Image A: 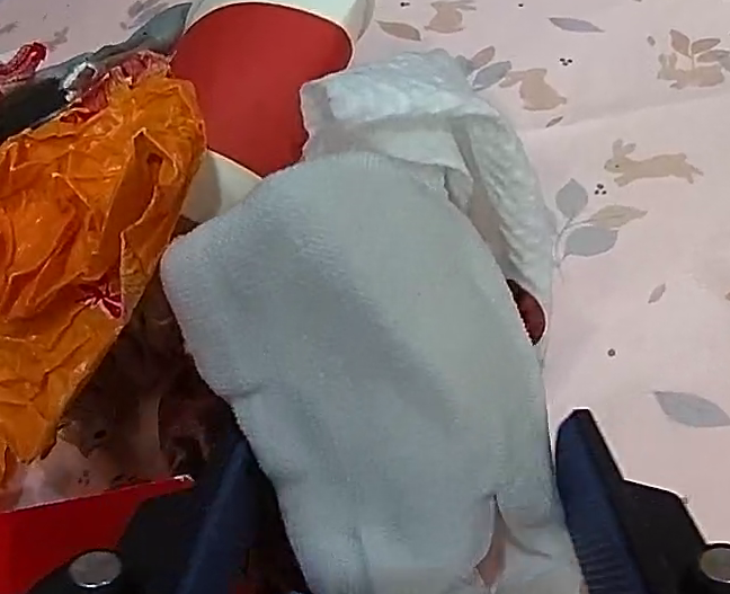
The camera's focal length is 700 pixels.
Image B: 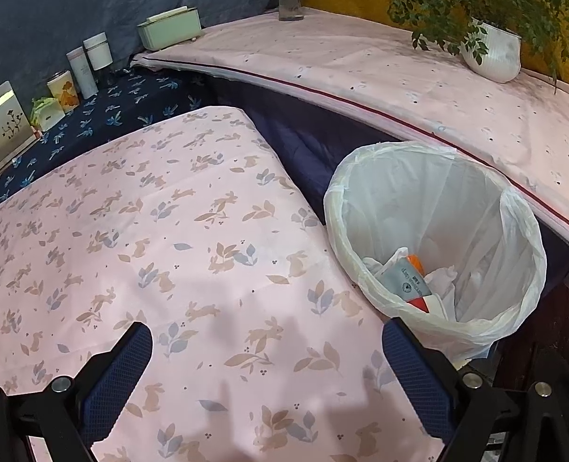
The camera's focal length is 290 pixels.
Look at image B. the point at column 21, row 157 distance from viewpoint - 54.6 cm
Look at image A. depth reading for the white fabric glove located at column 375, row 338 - 10.0 cm
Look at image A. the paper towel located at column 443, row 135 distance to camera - 14.3 cm
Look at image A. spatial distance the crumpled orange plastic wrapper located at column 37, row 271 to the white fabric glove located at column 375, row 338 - 6.6 cm
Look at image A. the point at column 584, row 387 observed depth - 16.2 cm
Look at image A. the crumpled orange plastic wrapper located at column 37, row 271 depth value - 11.9 cm
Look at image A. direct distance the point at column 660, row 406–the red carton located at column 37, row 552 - 14.2 cm
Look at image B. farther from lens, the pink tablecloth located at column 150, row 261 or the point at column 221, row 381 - the pink tablecloth located at column 150, row 261
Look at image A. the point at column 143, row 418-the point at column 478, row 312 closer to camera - the point at column 478, row 312
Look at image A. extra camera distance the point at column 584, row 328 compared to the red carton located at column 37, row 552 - 4.8 cm
